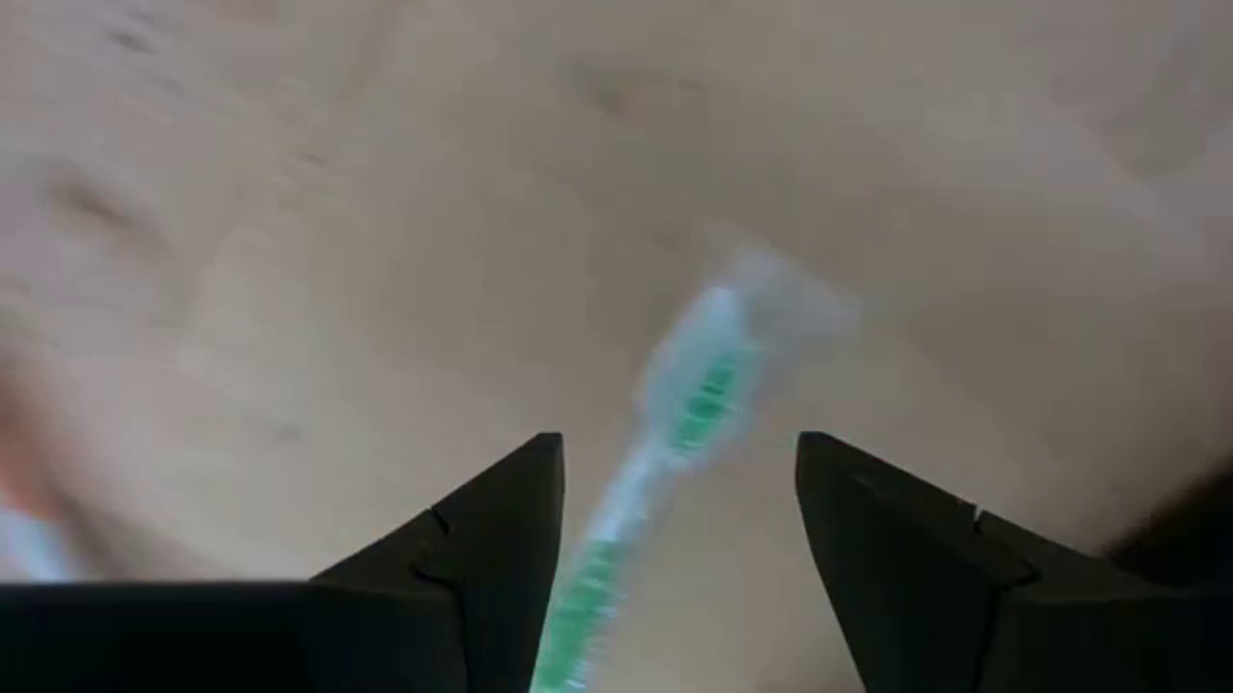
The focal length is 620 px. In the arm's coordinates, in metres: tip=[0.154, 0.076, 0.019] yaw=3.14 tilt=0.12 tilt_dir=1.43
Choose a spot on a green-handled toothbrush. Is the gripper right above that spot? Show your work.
Green-handled toothbrush: pixel (686, 416)
Spot straight below the gripper: (670, 372)
Gap right in the image: about 0.004 m
Gap up in the image: about -0.012 m
Image right, in the arm's axes = (cos(yaw), sin(yaw)) = (cos(3.14), sin(3.14)) = (-1.000, 0.002)
Image up, in the arm's axes = (-sin(yaw), cos(yaw)) = (-0.002, -1.000)
Move = gap right * image right + gap up * image up = 0.004 * (-1.000, 0.002) + (-0.012) * (-0.002, -1.000) = (-0.004, 0.012) m
Target = tip + move = (0.154, 0.076) + (-0.004, 0.012) = (0.150, 0.088) m
Length of the move = sqrt((-0.004)^2 + 0.012^2) = 0.013 m
Lined up (within 0.02 m)? 0.013 < 0.02, so yes
